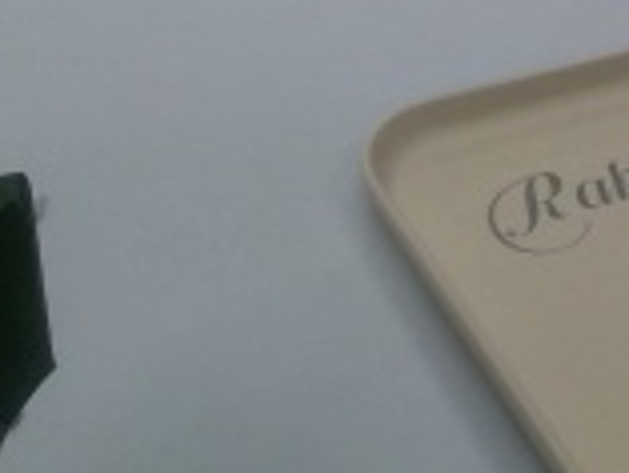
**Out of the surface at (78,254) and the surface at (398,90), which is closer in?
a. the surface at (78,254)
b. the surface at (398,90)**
a

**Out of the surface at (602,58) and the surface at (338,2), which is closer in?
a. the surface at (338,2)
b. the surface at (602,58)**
b

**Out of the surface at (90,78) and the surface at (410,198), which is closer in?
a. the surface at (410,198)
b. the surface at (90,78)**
a

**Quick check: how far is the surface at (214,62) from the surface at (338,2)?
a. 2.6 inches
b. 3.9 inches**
a

